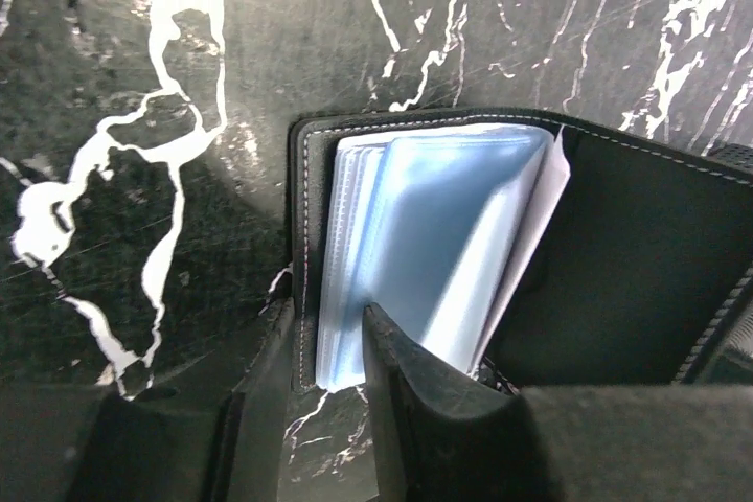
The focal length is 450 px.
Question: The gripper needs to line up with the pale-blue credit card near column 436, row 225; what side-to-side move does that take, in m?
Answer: 0.036 m to the right

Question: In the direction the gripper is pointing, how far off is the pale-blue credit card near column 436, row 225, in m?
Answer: 0.018 m

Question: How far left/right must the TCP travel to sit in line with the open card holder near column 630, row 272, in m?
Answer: 0.088 m to the right

